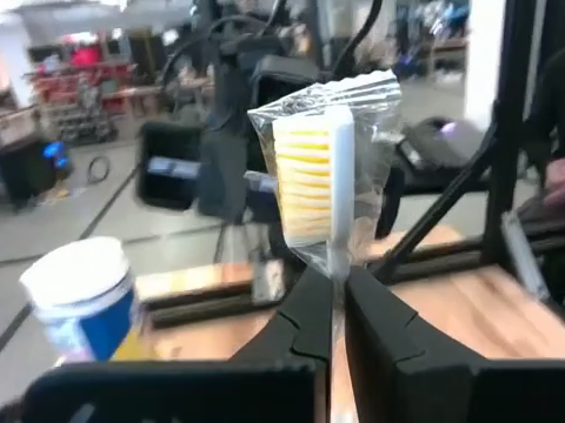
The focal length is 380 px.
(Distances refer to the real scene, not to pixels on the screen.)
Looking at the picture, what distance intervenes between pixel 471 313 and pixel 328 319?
65.2 cm

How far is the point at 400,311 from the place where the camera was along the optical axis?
75 millimetres

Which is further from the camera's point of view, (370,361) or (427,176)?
(427,176)

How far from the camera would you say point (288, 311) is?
0.248 feet

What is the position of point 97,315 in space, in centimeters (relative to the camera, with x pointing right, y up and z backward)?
(-23.3, -13.1, -48.8)

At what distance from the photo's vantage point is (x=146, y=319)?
0.578 metres

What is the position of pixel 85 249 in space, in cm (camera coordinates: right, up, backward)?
(-26.4, -5.1, -52.1)

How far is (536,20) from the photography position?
536 mm

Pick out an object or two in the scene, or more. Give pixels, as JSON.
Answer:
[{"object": "clear wrapper", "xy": [319, 166]}]

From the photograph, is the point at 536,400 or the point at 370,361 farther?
the point at 370,361

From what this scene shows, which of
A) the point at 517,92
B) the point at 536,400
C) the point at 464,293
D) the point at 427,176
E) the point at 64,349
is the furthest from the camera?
the point at 427,176

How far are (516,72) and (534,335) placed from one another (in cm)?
40.7

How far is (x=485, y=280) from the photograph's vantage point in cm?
70.0

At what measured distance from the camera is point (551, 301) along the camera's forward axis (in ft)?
2.026

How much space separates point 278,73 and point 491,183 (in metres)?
0.543

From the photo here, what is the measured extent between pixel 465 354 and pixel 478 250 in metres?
0.802

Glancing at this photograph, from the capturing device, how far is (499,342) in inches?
21.89

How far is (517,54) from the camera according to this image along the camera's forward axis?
1.836 ft
